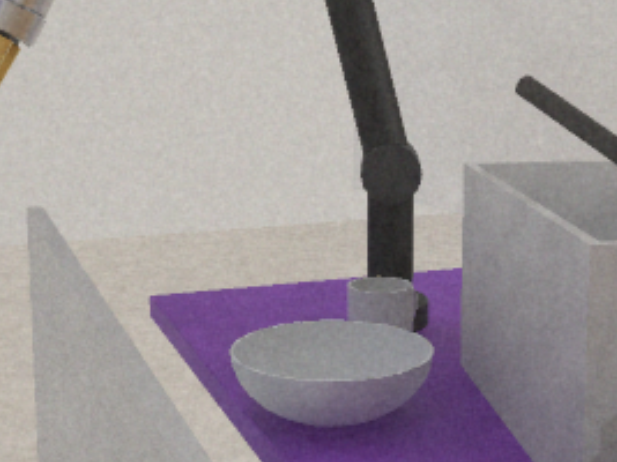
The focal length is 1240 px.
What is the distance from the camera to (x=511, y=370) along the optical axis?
1.136m

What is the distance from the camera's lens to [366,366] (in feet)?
4.157

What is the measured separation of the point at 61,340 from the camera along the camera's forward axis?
1307mm

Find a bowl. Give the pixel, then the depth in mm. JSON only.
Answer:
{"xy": [331, 361], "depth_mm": 1278}

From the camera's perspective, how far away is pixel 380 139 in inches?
55.98

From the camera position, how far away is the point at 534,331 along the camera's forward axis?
41.67 inches

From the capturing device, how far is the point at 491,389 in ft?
3.985

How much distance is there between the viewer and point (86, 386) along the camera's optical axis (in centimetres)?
113.9

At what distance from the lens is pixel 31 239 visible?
154.4cm

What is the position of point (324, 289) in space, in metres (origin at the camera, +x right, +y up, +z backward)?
(0.022, -0.078, -1.660)
